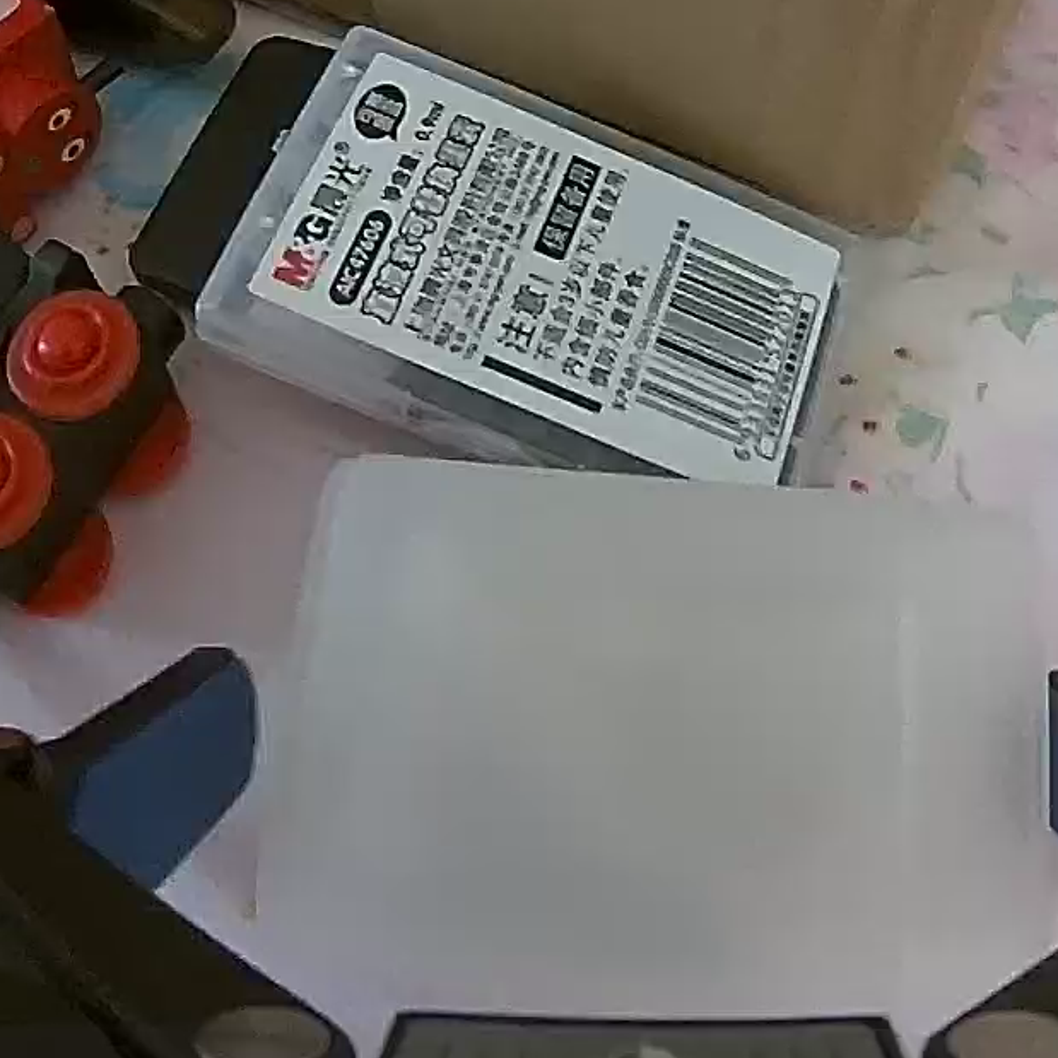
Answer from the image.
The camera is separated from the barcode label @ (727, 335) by 18 cm.
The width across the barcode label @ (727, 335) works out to 2 cm.
